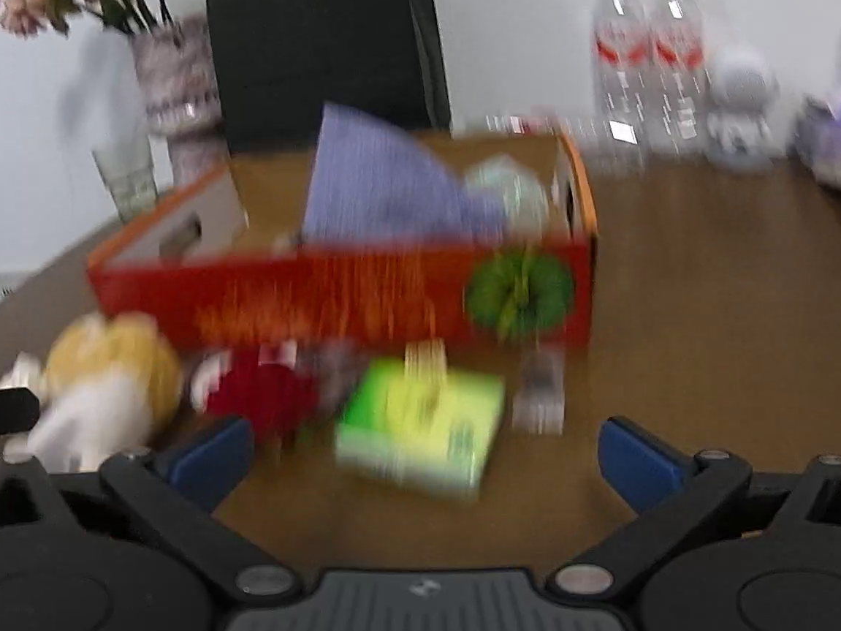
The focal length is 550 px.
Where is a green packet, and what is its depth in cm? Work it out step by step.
Pixel: (423, 433)
Edges: (345, 406), (492, 440)
Span in pixels = √((492 − 345)² + (440 − 406)²) = 151 px
Real span ≈ 6.8 cm
Distance from the camera = focal length × real span / span in pixels = 550 × 6.8 / 151 = 24.8 cm
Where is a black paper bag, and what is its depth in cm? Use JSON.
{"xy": [321, 10], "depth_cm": 52.0}
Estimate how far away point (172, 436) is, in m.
0.276
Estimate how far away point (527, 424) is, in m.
0.253
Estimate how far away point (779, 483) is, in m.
0.076
